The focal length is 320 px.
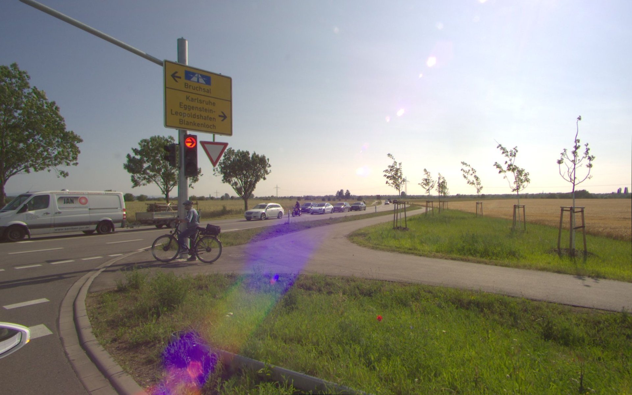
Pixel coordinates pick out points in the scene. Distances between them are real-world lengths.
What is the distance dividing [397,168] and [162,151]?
2877 cm

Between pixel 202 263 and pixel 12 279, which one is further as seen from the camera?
pixel 202 263

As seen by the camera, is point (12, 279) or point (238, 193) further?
point (238, 193)

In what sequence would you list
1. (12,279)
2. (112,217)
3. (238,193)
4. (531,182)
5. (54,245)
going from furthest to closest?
(238,193) → (531,182) → (112,217) → (54,245) → (12,279)

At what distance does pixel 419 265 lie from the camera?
936 centimetres

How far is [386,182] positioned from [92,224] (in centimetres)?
1707

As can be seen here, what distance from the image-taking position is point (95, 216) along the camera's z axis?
56.5 ft

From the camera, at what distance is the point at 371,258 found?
10.4 metres

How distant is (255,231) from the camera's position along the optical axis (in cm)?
1754

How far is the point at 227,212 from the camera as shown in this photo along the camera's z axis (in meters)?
47.9

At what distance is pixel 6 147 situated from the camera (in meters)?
24.6

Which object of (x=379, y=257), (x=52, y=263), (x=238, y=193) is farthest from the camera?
(x=238, y=193)

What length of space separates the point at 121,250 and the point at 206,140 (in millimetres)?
4512

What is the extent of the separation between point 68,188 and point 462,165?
119ft

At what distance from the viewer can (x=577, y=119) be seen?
12.6 metres

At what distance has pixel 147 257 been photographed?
9.33m

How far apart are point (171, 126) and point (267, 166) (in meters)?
41.4

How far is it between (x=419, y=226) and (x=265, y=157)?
104 ft

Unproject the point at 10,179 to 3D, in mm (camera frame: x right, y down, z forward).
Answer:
(-24657, -1871, 26053)

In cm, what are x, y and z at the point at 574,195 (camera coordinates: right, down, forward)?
(971, -29, 1217)

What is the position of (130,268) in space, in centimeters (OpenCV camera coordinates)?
(-444, 149, 774)

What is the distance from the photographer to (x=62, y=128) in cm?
2822
